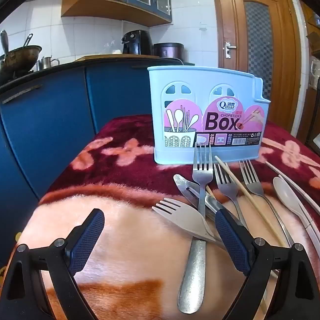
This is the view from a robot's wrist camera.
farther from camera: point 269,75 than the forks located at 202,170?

Yes

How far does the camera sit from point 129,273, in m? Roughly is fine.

Around 0.09 m

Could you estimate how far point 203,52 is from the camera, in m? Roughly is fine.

Around 1.24 m

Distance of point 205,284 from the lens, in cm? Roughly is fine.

Around 8 cm

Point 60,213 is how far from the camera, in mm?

Around 138 mm

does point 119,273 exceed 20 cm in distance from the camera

No

